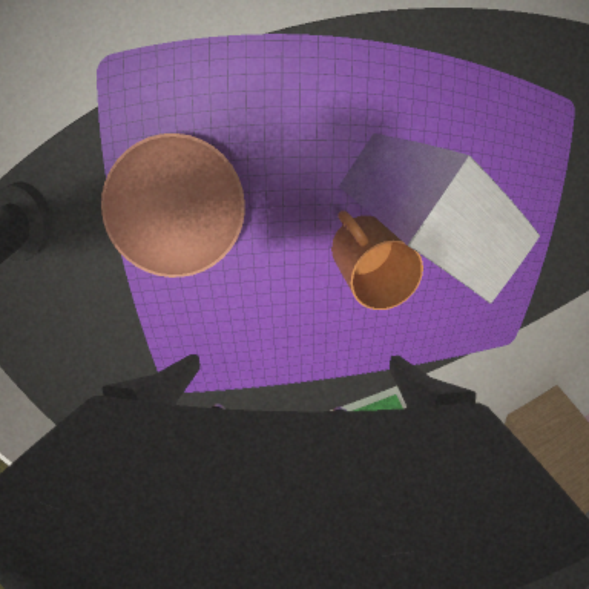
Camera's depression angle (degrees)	58
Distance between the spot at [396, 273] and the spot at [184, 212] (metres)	0.235
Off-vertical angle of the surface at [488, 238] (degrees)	90
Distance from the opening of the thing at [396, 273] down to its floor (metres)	0.074
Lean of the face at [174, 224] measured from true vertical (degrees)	90
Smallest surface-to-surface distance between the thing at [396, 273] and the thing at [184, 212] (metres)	0.089
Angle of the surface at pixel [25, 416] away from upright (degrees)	0
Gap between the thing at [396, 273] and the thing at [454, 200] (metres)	0.005
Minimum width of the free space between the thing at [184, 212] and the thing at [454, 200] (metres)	0.096
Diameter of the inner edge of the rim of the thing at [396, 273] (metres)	0.071
